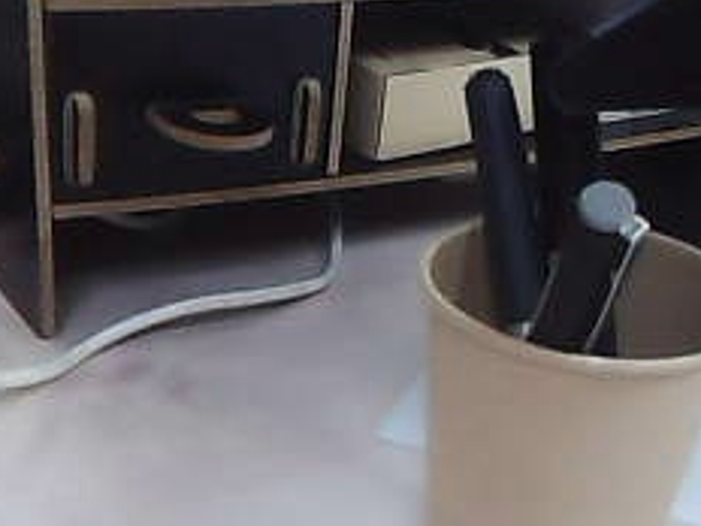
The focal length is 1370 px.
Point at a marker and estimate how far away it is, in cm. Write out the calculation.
Location: (605, 228)
Edges: (556, 255), (623, 283)
Apparent size = sqrt((623 - 556)**2 + (283 - 255)**2) = 73 px
Actual size ~ 1.4 cm
Distance from the camera = focal length * actual size / apparent size = 1370 * 1.4 / 73 = 26.3 cm
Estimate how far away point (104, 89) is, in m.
0.416
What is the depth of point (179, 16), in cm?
41.8
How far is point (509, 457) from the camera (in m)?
0.299
